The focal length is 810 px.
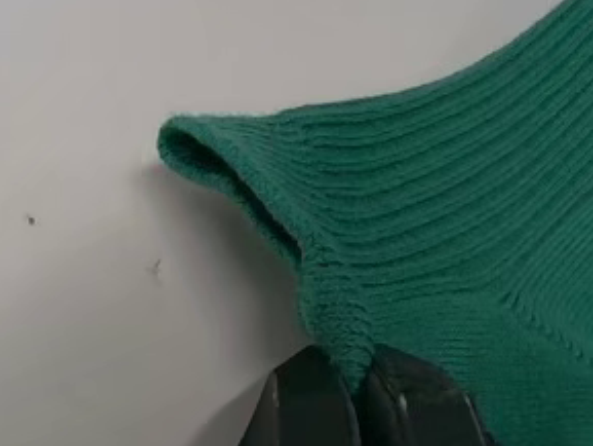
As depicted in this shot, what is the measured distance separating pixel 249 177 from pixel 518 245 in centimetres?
4.5

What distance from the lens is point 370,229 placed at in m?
0.105

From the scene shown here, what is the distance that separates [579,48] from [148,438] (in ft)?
0.311

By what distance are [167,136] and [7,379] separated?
0.120 ft

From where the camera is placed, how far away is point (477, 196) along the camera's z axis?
0.382 feet

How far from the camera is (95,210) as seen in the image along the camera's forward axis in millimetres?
110

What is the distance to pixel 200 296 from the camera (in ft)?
0.357

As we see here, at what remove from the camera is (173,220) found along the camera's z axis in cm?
11.3

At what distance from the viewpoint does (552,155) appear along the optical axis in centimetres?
12.8

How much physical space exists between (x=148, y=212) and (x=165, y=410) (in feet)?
0.093

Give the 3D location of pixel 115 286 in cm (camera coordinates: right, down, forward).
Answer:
(-2.4, 0.8, 10.5)

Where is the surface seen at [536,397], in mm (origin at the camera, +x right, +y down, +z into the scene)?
(31, 23, 104)

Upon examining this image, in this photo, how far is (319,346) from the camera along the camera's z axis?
89mm

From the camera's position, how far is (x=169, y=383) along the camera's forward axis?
0.332 ft

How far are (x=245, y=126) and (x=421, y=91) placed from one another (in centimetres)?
2.9

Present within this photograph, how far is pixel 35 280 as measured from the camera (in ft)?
0.334

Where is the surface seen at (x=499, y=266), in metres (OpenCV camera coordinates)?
(0.029, 0.006, 0.115)
